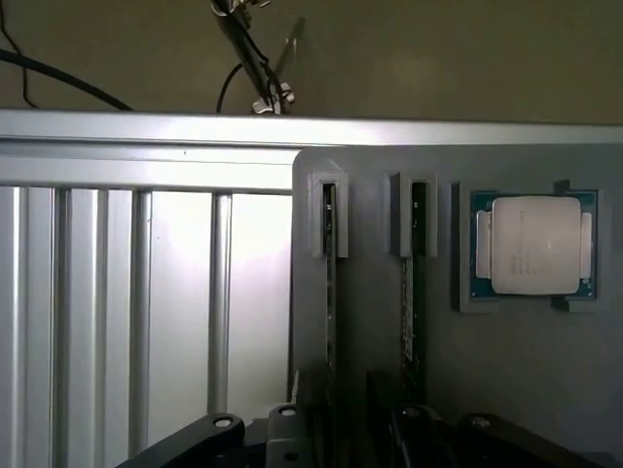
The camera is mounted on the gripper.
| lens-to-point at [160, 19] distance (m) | 1.043 |
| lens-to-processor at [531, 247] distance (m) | 0.162 |
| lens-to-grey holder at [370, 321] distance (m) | 0.177 |
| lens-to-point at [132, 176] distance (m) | 0.187 |
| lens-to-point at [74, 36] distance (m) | 1.048 |
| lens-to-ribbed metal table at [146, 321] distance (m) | 0.192 |
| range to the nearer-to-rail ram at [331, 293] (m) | 0.146 |
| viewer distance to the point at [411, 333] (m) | 0.165 |
